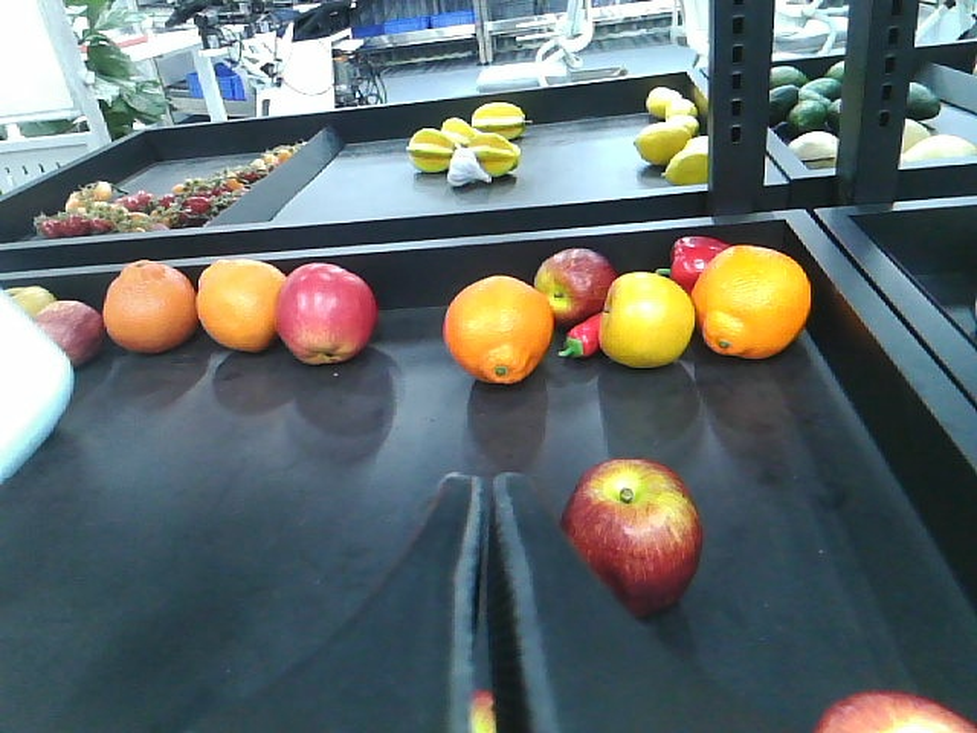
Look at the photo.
The lateral shift required before the jaws line up with the red apple at x=632, y=523 is 7.8 cm to the right.
The axial distance from the jaws to the red apple at x=632, y=523 is 23.1 cm.
